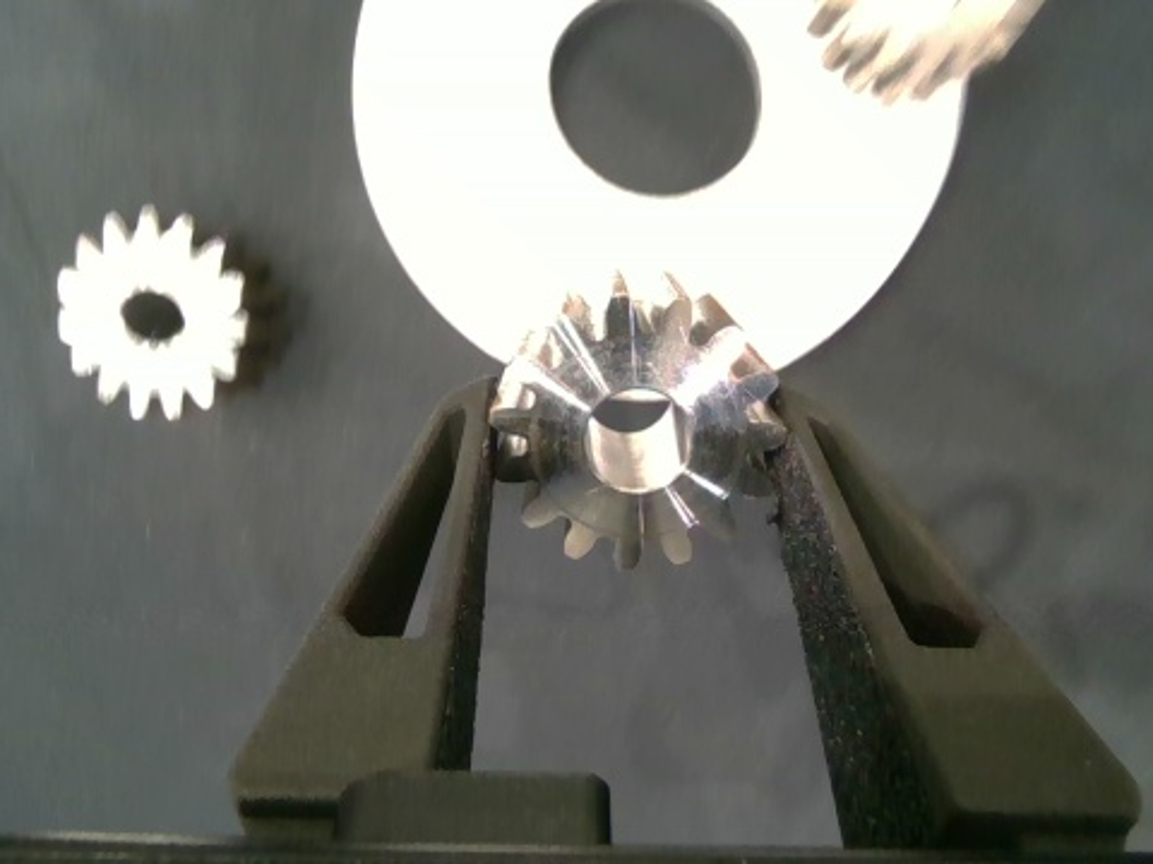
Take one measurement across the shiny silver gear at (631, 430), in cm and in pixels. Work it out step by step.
True size ≈ 4.2 cm
Edges: (531, 525), (741, 328)
Size in pixels = sqrt((741 - 531)^2 + (525 - 328)^2) = 288 px
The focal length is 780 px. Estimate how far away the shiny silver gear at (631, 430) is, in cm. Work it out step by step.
Depth = focal length * true size / size in pixels = 780 * 4.2 / 288 = 11.4 cm
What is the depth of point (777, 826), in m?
0.22
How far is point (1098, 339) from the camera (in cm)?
19.3
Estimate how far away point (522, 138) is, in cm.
18.0
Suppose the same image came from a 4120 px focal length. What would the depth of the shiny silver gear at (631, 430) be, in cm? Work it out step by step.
Depth = focal length * true size / size in pixels = 4120 * 4.2 / 288 = 60.1 cm
